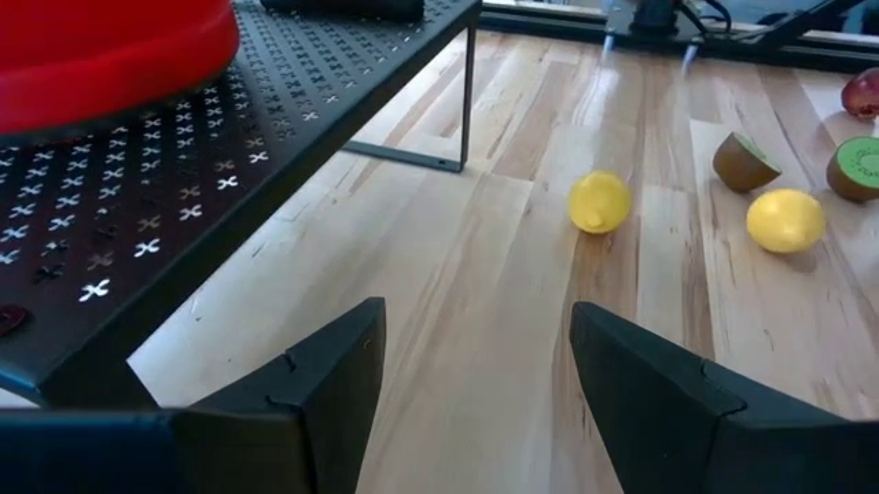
(1) How much left-right adjustment before the fingers are lined up with the yellow toy lemon?
[1] right: 100 mm
[2] left: 100 mm
Solution: [1] right: 100 mm
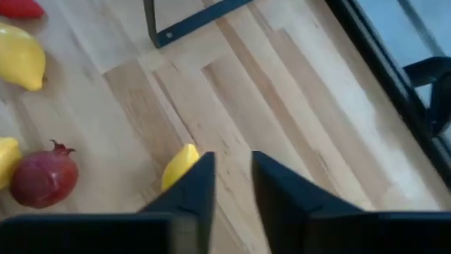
(2) How much left-right adjustment before the fingers are lined up with the dark red pomegranate?
[1] left: 144 mm
[2] right: 144 mm
Solution: [1] left: 144 mm
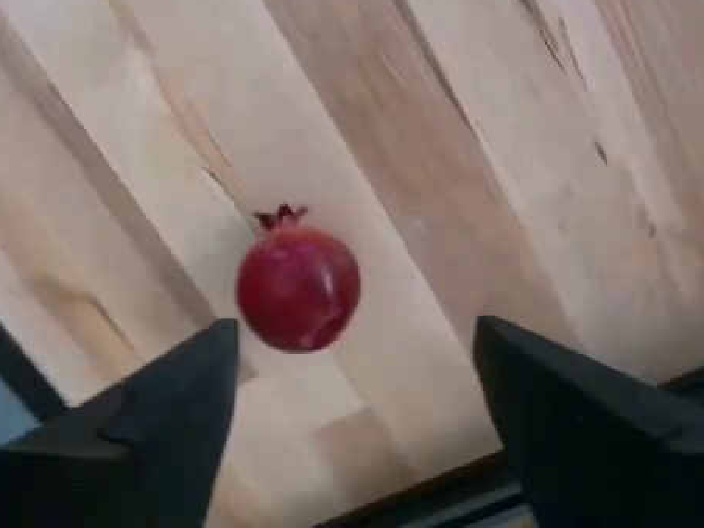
(3) How much left-right adjustment before the fingers are lined up with the pomegranate? No need to be exact.
Solution: Left: 18 mm.
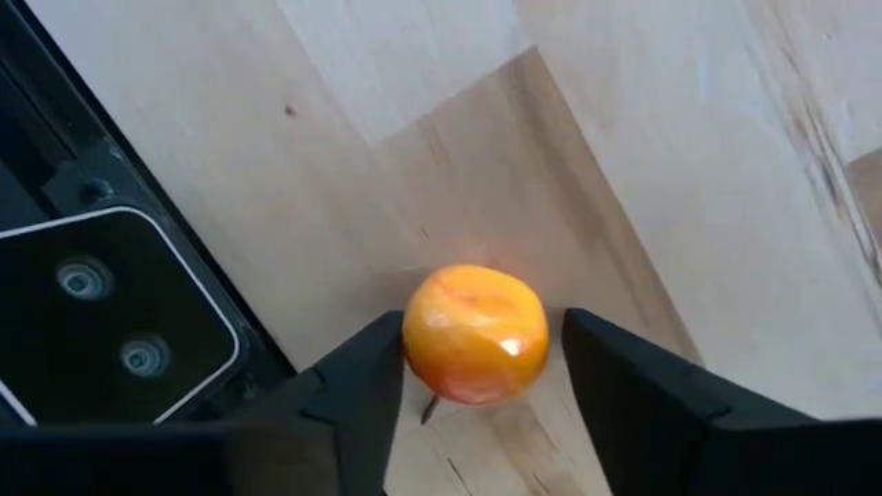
(4) How much left-right adjustment before the fingers are lined up with the orange fruit at pixel (476, 335)? No need to be exact.
Solution: Left: 5 mm.
